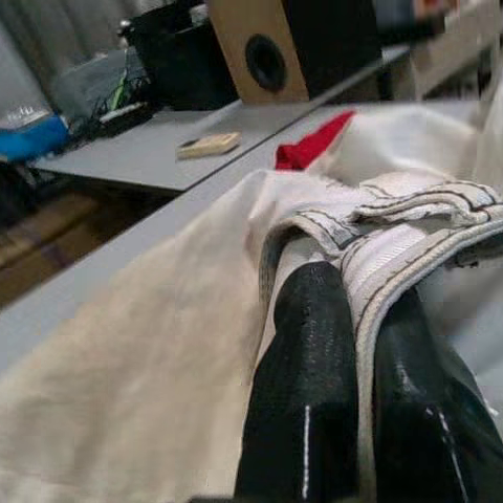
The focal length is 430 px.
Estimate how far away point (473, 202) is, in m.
0.09
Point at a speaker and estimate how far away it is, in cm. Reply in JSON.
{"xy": [289, 49], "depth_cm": 76.7}
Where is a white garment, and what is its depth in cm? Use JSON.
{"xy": [415, 209], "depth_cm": 9.4}
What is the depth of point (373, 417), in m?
0.06
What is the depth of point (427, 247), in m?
0.08
